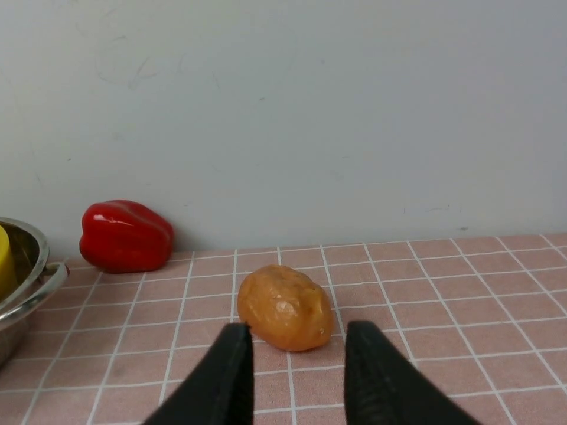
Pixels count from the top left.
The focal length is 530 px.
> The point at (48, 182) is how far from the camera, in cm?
59.1 cm
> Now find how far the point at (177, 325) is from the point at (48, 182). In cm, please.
23.9 cm
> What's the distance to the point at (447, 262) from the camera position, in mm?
550 mm
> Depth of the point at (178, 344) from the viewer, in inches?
17.9 in
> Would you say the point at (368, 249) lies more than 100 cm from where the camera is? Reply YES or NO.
NO
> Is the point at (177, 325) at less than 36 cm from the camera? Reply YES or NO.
NO
